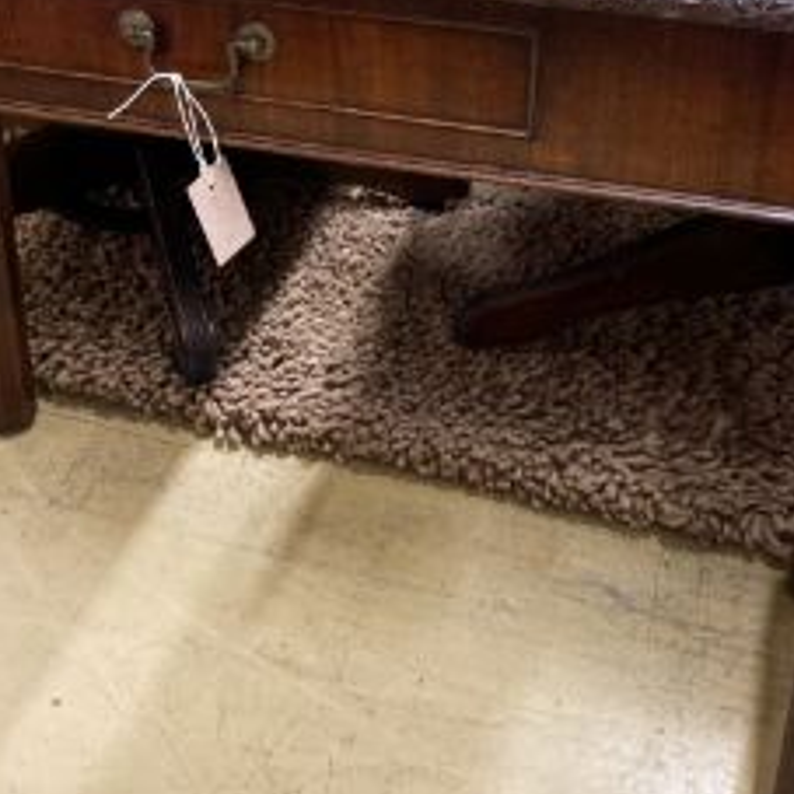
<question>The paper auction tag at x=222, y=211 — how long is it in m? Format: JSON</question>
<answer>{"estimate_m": 0.06}</answer>
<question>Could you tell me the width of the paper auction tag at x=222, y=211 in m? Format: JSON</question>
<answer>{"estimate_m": 0.03}</answer>
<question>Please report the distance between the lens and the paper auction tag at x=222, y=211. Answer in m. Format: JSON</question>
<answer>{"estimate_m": 1.49}</answer>
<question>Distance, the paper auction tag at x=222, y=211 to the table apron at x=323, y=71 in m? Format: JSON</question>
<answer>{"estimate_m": 0.15}</answer>
